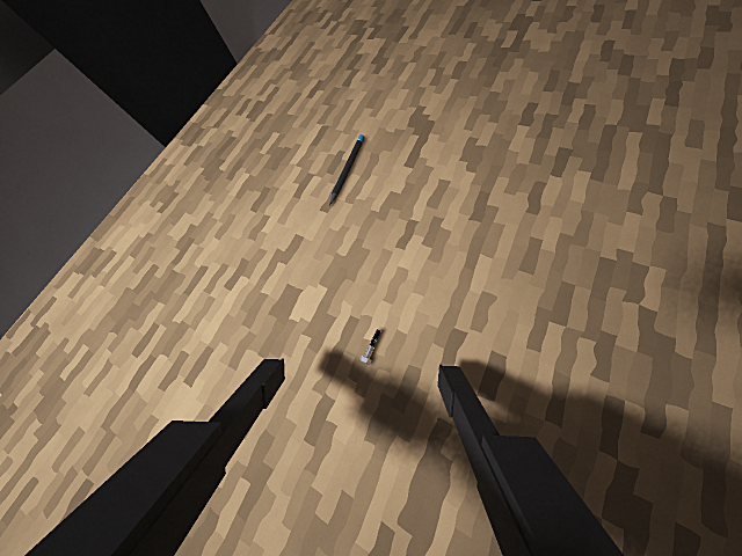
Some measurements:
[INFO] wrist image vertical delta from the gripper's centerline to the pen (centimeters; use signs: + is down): -16
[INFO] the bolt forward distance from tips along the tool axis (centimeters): 3
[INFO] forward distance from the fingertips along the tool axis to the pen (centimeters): 13
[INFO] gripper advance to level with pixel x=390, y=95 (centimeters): 19
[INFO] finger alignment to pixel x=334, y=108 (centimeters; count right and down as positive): -5, -24
